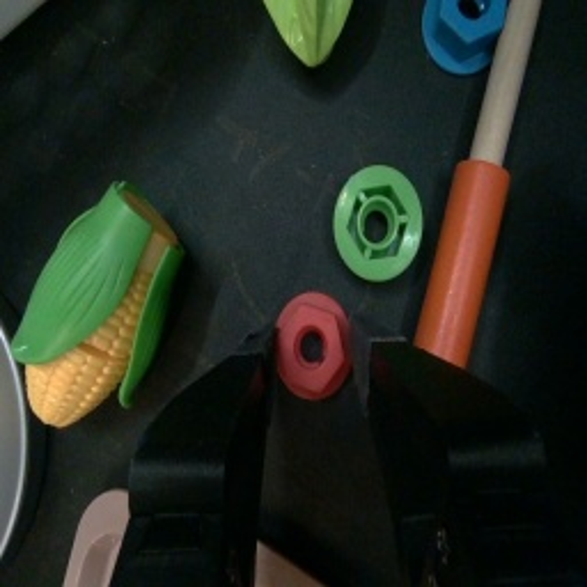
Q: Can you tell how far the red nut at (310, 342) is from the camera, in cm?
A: 14.5 cm
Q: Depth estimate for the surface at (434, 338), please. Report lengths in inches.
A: 5.1 in
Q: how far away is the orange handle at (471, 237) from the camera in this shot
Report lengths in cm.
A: 12.8 cm
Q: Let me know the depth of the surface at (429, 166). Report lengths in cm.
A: 14.4 cm
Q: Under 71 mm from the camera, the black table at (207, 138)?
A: no
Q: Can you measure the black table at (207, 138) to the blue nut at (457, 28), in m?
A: 0.105 m
